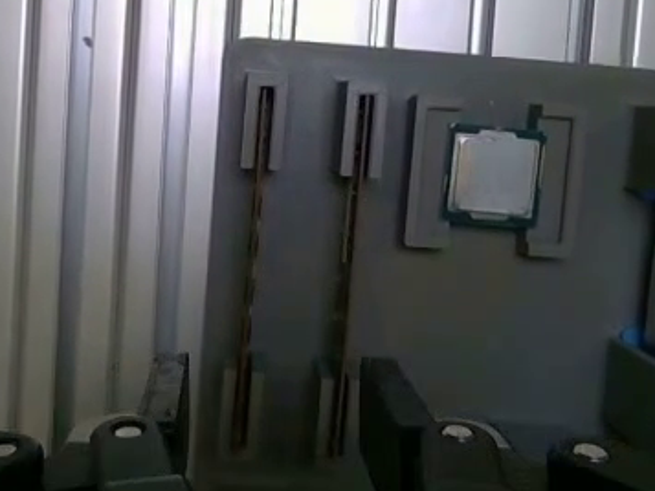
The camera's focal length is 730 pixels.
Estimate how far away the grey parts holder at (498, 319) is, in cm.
28.3
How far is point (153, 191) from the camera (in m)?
0.284
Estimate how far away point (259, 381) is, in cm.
26.2
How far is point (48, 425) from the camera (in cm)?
29.1
